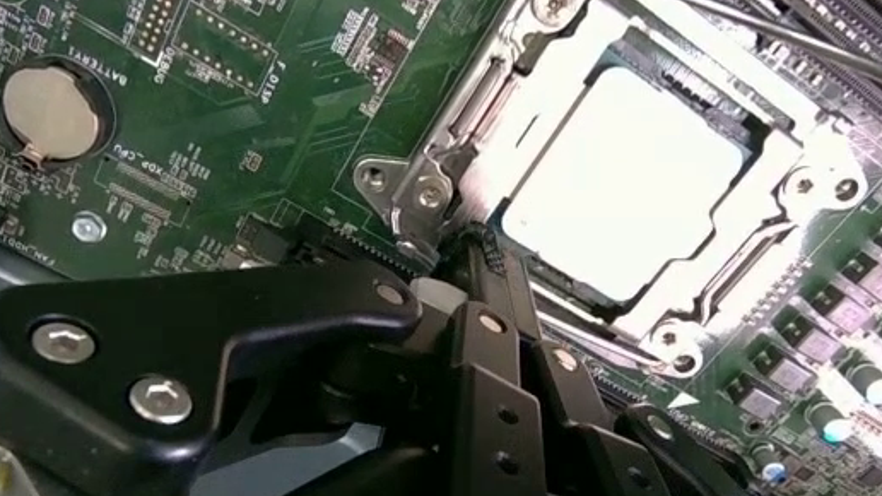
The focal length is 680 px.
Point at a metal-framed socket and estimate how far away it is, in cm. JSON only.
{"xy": [462, 122], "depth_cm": 14.5}
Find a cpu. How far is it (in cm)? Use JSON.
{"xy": [624, 180], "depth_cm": 14.9}
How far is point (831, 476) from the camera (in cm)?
20.1
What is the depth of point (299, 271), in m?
0.109
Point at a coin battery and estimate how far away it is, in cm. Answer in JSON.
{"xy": [53, 108], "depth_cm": 14.4}
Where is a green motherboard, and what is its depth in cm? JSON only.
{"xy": [284, 70], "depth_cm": 14.7}
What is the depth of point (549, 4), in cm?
13.5
